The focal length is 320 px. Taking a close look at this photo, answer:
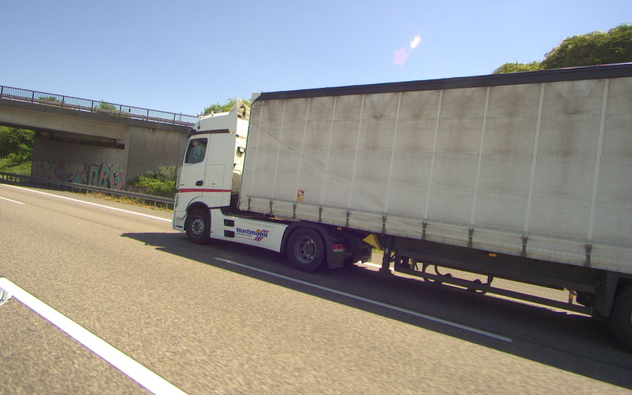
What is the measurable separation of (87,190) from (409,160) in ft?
93.8

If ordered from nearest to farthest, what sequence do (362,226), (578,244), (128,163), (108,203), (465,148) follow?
(578,244)
(465,148)
(362,226)
(108,203)
(128,163)

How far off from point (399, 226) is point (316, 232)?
6.27ft

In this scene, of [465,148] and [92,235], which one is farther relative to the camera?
[92,235]

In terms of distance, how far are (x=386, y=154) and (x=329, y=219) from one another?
69.6 inches

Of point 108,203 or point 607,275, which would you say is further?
point 108,203

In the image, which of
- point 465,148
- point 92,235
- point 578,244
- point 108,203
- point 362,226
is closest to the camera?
point 578,244

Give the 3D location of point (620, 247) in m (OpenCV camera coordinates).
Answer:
(4.32, 0.56, 4.63)

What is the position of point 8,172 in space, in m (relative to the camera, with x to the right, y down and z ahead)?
(-38.44, -4.02, 40.35)

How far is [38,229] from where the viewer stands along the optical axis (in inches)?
331

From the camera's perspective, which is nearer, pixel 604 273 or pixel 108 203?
pixel 604 273

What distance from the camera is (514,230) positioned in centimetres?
528

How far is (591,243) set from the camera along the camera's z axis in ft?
15.7

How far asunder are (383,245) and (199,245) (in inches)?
204

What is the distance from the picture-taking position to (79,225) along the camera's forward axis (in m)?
9.89

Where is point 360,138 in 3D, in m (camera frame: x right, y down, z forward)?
(0.90, -1.35, 6.78)

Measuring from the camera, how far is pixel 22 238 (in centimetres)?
705

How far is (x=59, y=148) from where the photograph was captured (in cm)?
3608

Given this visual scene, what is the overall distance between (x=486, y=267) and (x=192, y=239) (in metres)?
8.17

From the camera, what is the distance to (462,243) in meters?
5.63

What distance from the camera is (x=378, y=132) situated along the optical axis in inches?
259

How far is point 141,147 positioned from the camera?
28806 mm

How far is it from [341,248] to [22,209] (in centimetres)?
1252
